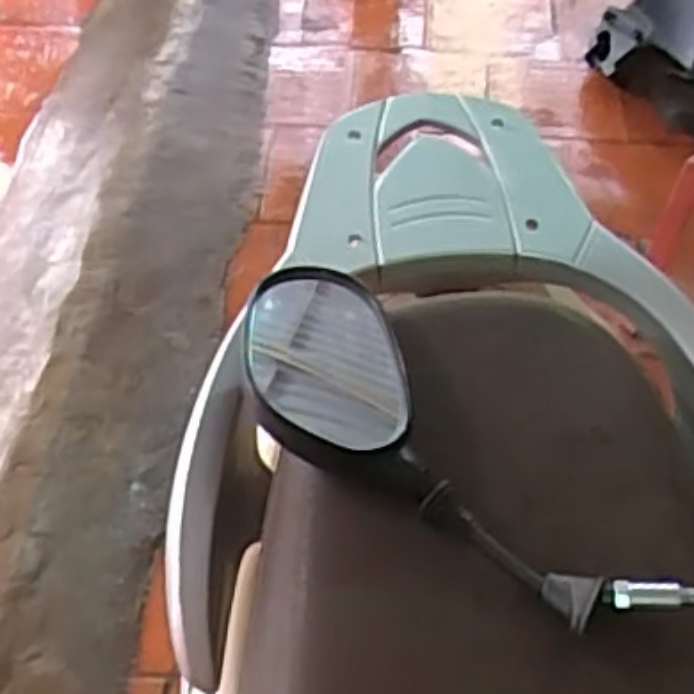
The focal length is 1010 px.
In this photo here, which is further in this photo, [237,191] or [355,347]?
[237,191]

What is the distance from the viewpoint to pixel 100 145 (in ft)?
6.603

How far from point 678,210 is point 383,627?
1.335 metres

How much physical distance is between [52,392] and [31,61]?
1.225m

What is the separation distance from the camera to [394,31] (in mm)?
2275

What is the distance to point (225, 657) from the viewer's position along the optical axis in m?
0.589

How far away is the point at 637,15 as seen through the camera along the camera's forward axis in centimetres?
211.3

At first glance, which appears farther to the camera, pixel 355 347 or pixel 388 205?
pixel 388 205

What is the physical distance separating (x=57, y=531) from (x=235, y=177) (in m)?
0.864

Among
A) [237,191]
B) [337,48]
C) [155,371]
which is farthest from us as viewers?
[337,48]

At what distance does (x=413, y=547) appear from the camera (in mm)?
535

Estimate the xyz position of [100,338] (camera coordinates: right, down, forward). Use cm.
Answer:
(-40.9, -1.3, 169.9)

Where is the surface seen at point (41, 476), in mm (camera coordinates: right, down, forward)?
(-455, 193, 1527)

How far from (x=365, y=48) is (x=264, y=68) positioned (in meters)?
0.240

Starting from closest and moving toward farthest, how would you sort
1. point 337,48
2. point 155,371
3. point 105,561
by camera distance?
point 105,561 < point 155,371 < point 337,48

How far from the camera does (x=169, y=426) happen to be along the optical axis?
158.9cm

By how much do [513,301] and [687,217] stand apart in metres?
1.167

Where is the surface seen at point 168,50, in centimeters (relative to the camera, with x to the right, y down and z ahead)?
(-38.2, -63.4, 218.7)

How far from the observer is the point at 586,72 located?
225.9 cm

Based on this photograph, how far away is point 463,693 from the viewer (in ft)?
1.660

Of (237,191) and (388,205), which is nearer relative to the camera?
(388,205)

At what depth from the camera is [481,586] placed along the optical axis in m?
0.524

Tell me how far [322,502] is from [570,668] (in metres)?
0.155
